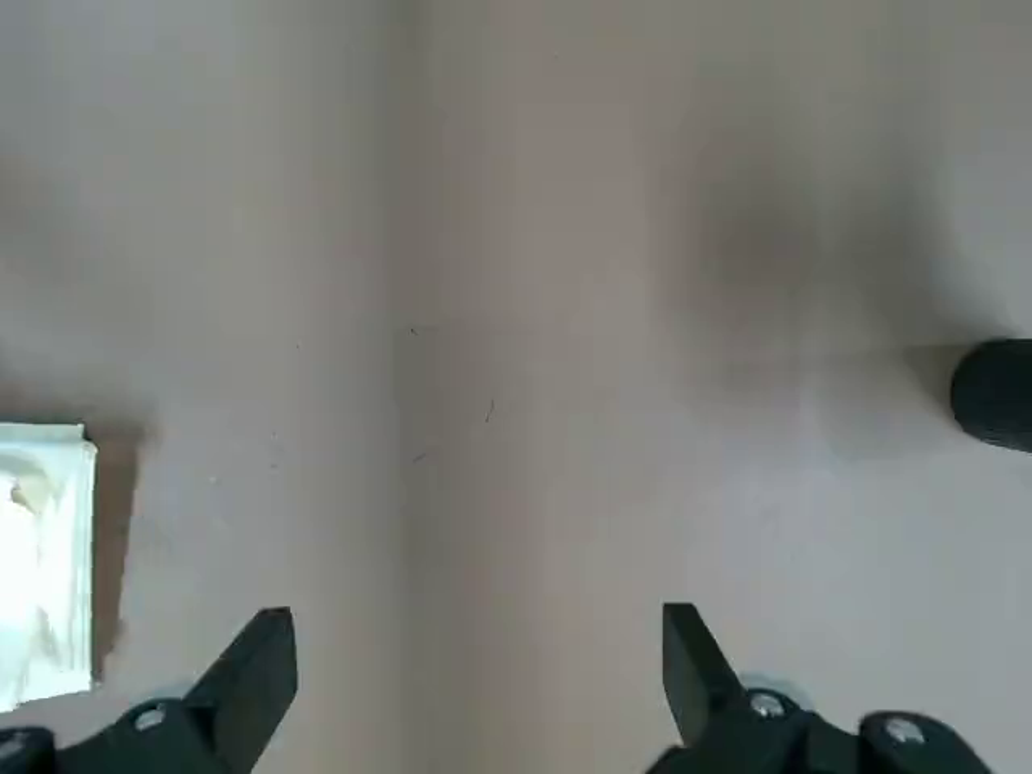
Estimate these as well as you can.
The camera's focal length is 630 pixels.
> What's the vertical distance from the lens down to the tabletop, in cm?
~54.8 cm
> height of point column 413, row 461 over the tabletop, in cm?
~0.0 cm
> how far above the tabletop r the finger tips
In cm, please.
~39.7 cm
